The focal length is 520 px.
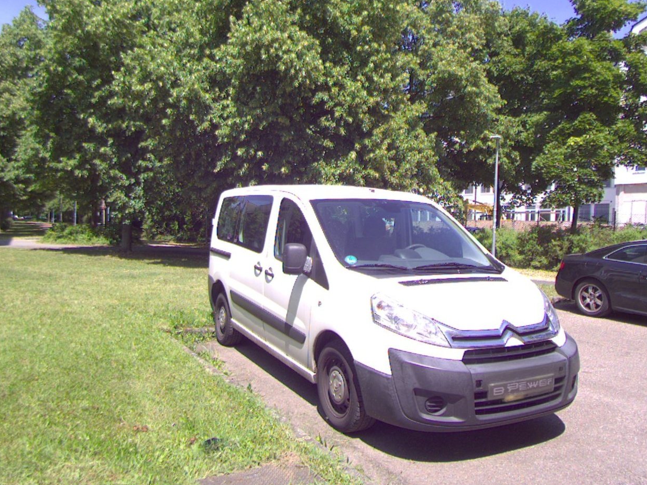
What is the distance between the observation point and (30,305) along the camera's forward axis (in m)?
6.56

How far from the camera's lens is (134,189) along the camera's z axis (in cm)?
1732

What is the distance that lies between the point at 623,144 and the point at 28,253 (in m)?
20.2

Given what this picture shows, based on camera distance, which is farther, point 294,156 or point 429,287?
point 294,156

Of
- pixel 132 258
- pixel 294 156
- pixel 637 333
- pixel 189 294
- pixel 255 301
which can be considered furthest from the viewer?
pixel 132 258

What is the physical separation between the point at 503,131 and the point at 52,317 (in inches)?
685

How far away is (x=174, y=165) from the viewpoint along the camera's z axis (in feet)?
50.7

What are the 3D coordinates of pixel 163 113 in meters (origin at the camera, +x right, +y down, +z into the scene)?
(-4.28, -3.31, 13.61)

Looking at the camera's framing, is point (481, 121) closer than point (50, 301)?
No

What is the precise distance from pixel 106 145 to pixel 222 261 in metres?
12.6

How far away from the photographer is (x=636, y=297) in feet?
27.7

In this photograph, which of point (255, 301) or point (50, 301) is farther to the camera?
point (50, 301)

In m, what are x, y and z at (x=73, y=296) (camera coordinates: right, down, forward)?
(-3.74, 0.78, 7.62)

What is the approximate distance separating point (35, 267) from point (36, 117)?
8.22 meters

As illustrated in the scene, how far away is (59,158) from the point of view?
1736 cm

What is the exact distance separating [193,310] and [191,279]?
4231 millimetres

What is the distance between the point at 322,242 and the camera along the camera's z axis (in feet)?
13.5

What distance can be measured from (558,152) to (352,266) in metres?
16.4

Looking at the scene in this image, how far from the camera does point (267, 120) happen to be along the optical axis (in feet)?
42.2

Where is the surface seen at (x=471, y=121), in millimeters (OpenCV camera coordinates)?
(5514, -4348, 19374)

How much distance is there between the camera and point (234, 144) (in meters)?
12.6

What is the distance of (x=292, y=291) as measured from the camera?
442 cm

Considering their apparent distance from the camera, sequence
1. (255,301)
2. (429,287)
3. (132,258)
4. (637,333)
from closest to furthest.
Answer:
(429,287) < (255,301) < (637,333) < (132,258)
